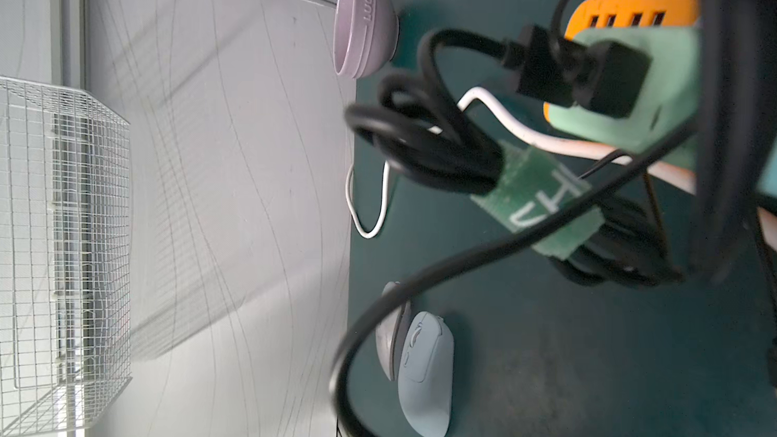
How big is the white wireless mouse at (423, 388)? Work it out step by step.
Real size ≈ 10.1 cm
Endpoints: (421, 435), (428, 312)
Size in pixels = √((428 - 421)² + (435 - 312)²) = 123 px
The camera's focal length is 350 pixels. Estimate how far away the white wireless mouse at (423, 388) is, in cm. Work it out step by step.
Distance = focal length · real size / size in pixels = 350 · 10.1 / 123 = 28.7 cm
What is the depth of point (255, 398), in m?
0.64
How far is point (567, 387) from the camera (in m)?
0.20
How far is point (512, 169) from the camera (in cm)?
6.6
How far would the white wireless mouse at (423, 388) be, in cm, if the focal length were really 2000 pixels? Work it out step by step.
Distance = focal length · real size / size in pixels = 2000 · 10.1 / 123 = 164.2 cm
